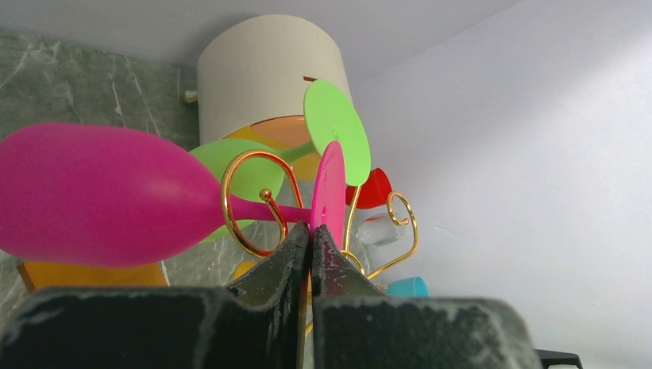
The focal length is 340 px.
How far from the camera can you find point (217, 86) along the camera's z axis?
1.539 feet

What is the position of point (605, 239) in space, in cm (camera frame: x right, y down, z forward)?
(61.4, 12.0, 74.0)

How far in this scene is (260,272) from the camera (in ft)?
0.293

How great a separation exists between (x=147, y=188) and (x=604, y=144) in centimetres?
89.4

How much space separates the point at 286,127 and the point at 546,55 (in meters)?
0.670

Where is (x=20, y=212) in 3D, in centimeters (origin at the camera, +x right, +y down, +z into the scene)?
(-11.6, 1.1, 12.9)

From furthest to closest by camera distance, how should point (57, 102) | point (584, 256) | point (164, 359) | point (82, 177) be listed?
point (584, 256)
point (57, 102)
point (82, 177)
point (164, 359)

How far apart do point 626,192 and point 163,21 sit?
92.7 cm

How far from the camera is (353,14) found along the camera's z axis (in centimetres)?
61.2

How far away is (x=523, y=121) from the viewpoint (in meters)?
0.794

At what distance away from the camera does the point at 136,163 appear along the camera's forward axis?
142 millimetres

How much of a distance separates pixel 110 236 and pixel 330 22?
57.8cm

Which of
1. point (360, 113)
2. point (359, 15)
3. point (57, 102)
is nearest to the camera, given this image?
point (57, 102)

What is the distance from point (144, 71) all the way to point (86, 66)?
0.276 ft

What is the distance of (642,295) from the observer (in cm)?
72.1

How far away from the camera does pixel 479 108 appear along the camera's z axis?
32.98 inches

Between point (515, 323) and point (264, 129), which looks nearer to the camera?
point (515, 323)

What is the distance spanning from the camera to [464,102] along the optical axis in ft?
2.799

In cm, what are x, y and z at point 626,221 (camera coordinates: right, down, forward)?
(64.2, 7.8, 71.9)

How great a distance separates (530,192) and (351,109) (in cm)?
72.2

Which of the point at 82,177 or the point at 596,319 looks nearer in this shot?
the point at 82,177

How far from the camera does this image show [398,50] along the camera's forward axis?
32.79 inches
